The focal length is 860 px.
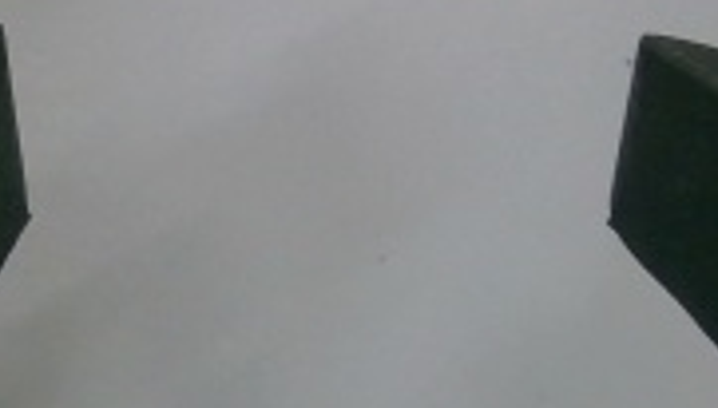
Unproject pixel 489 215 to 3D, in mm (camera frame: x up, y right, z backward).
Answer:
(-2, 25, -176)

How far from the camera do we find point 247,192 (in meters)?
0.160

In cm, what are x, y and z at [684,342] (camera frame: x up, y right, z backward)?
(-2.6, 6.3, -18.0)

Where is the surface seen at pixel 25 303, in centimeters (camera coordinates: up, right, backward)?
(-1.6, -5.5, -14.0)

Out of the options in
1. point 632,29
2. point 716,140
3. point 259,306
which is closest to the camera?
point 716,140

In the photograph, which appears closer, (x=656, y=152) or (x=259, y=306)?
(x=656, y=152)

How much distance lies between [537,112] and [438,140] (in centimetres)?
2.5

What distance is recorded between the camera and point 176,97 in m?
0.162

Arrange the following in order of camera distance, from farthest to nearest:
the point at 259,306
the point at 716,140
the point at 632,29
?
1. the point at 632,29
2. the point at 259,306
3. the point at 716,140

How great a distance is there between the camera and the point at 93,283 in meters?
0.145

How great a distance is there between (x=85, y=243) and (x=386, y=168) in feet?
0.196

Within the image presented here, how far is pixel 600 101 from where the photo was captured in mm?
196

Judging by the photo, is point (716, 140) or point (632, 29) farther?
point (632, 29)

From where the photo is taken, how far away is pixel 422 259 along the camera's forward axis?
16.7 centimetres

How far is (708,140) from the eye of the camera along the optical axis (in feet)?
0.312

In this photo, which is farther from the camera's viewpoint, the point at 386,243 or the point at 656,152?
the point at 386,243

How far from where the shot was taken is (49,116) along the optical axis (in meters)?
0.152

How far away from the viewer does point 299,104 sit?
0.170m

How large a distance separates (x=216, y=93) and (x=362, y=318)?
5.1 centimetres

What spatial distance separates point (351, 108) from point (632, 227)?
77 millimetres

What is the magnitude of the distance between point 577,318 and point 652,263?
0.069 meters

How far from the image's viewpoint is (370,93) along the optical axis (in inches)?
6.95

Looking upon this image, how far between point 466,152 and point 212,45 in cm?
5.6
